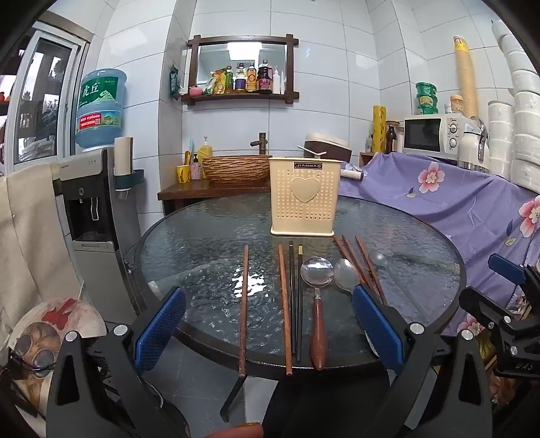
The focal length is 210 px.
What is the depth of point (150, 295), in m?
0.23
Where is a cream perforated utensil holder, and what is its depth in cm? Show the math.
Position in the image: (304, 186)
Edge pixels: (271, 195), (336, 197)
Apparent size = sqrt((336 - 271)**2 + (197 - 195)**2) = 65 px
Physical size ~ 13.1 cm
Depth = focal length * physical size / apparent size = 210 * 13.1 / 65 = 42.3 cm
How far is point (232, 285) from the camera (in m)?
0.27
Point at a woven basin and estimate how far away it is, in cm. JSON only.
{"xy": [246, 169], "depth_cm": 96.0}
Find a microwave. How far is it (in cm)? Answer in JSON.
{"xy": [435, 135], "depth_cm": 74.3}
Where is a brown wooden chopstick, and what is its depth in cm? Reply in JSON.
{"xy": [280, 247], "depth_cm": 36.2}
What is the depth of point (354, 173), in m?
0.92
